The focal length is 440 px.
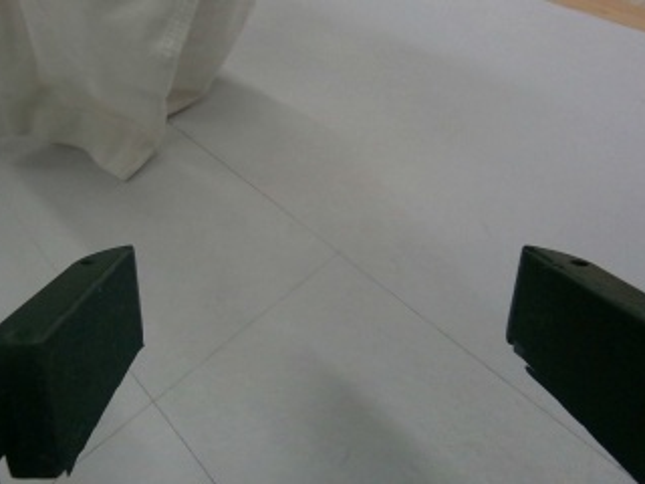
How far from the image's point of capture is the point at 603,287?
0.080 metres

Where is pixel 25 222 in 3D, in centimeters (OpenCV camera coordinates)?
(-13.6, -0.9, 18.7)

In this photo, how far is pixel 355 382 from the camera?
5.99 inches

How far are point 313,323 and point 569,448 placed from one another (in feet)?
0.295

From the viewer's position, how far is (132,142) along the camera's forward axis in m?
0.212

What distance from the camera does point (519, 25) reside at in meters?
0.325

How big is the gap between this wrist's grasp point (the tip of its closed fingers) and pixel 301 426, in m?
0.059

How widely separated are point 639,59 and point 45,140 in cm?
36.6

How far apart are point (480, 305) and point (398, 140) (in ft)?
0.336

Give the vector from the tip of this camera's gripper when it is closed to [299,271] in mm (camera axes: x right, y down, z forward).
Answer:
(-8, 4, 68)

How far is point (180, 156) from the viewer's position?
0.726 ft

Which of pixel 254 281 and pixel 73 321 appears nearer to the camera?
pixel 73 321

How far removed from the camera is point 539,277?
0.090 metres

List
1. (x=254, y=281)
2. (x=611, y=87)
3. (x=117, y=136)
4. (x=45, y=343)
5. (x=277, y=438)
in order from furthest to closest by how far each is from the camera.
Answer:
(x=611, y=87) > (x=117, y=136) > (x=254, y=281) > (x=277, y=438) > (x=45, y=343)

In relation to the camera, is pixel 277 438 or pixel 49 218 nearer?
pixel 277 438

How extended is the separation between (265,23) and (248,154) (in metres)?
0.146

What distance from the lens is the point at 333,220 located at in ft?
0.653

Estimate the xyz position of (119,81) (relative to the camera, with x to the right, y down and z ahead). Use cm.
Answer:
(-9.1, -7.2, 18.7)

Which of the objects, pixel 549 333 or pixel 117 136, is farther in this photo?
pixel 117 136

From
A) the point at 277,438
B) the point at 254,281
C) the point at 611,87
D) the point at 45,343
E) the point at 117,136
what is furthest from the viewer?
the point at 611,87

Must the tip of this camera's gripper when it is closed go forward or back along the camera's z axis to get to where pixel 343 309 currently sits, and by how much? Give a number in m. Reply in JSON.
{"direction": "forward", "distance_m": 0.057}

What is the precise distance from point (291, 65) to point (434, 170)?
12.3cm

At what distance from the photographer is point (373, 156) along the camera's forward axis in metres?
0.228

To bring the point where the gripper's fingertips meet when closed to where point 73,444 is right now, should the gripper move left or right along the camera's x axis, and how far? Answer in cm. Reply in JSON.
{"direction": "left", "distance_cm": 3.8}

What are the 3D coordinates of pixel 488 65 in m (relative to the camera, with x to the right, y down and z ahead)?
(0.105, -0.112, 0.288)

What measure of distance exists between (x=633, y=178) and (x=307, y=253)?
16.6cm

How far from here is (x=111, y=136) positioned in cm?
21.4
